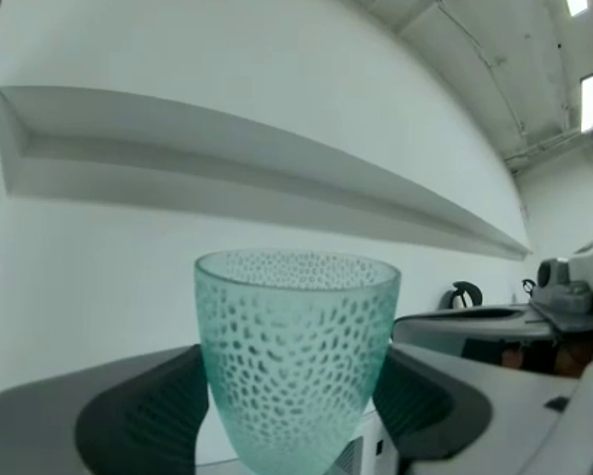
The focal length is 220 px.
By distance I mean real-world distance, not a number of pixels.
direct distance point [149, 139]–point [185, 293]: 347 millimetres.
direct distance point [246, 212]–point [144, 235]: 233 millimetres.
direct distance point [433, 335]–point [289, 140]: 452 millimetres.
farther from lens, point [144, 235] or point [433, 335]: Point [144, 235].
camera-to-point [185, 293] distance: 410 millimetres.
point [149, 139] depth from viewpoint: 410 millimetres.
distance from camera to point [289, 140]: 459 millimetres.
